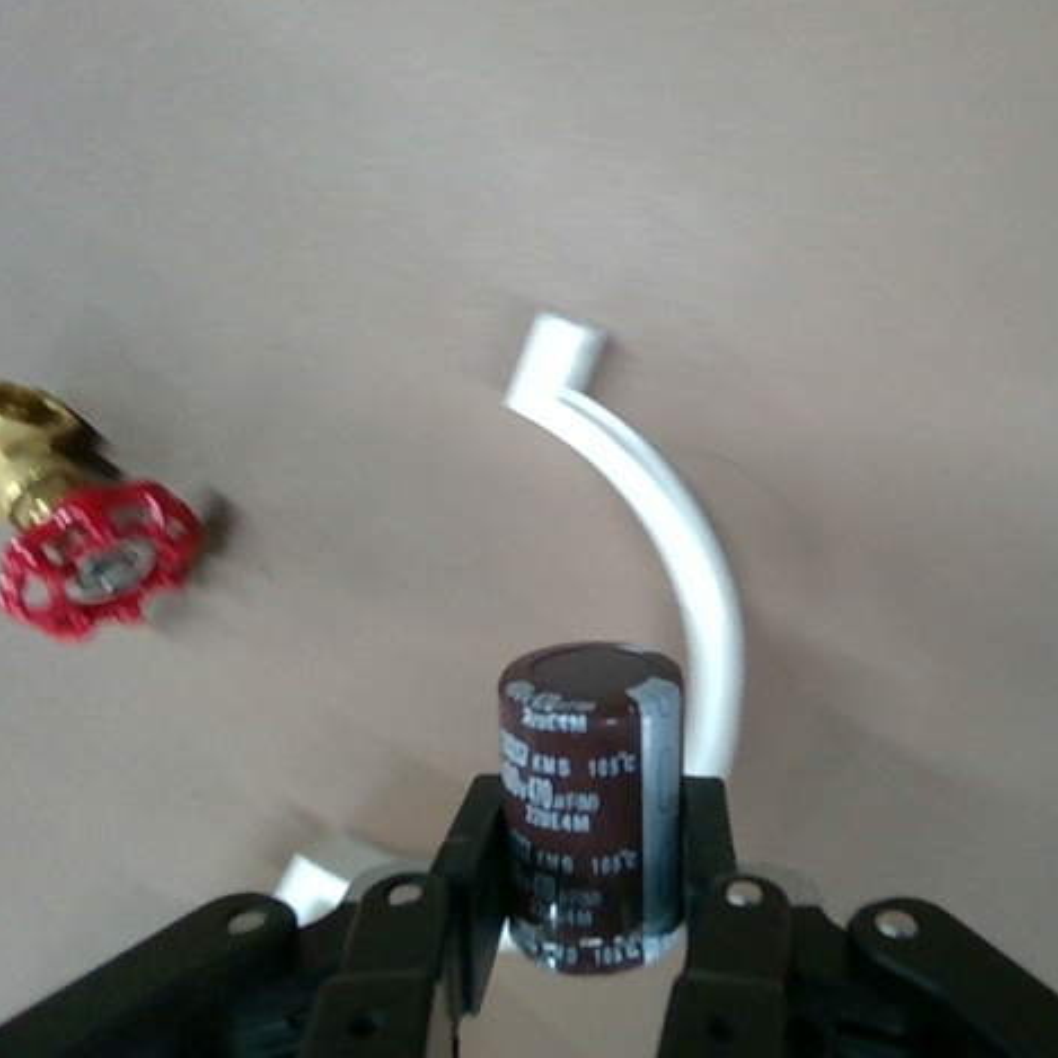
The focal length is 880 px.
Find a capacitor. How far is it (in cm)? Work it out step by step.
Pixel: (589, 713)
Edges: (591, 644), (591, 973)
Size in the image = 973 - 644 = 329 px
Physical size ≈ 5.2 cm
Depth = focal length × physical size / size in the image = 880 × 5.2 / 329 = 13.9 cm
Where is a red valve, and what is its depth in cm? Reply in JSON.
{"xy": [118, 544], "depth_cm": 23.0}
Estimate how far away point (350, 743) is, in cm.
26.6
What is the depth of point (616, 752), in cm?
13.0
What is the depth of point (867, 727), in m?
0.239
